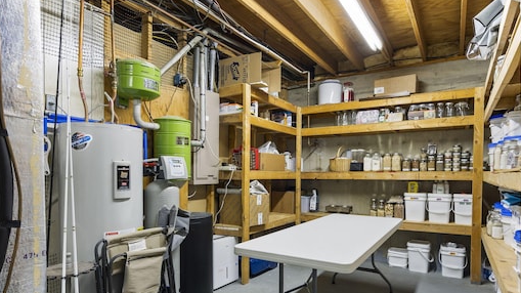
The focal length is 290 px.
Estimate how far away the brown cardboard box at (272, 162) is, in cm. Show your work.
Edge pixels: (259, 162), (285, 162)
Physical size ~ 31.3 cm
Size in pixels = 285 - 259 = 26 px
Distance from the camera = focal length * physical size / size in pixels = 290 * 31.3 / 26 = 349.1 cm
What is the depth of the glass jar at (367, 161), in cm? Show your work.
Edge pixels: (368, 151), (367, 171)
Physical size ~ 26.1 cm
Size in pixels = sqrt((368 - 367)**2 + (171 - 151)**2) = 20 px
Distance from the camera = focal length * physical size / size in pixels = 290 * 26.1 / 20 = 378.4 cm
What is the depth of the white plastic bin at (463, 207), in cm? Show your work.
Edge pixels: (462, 193), (462, 224)
Physical size ~ 35.3 cm
Size in pixels = 224 - 193 = 31 px
Distance from the camera = focal length * physical size / size in pixels = 290 * 35.3 / 31 = 330.2 cm
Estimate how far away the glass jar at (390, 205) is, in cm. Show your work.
Edge pixels: (390, 196), (389, 217)
Physical size ~ 26.2 cm
Size in pixels = sqrt((390 - 389)**2 + (217 - 196)**2) = 21 px
Distance from the camera = focal length * physical size / size in pixels = 290 * 26.2 / 21 = 361.8 cm
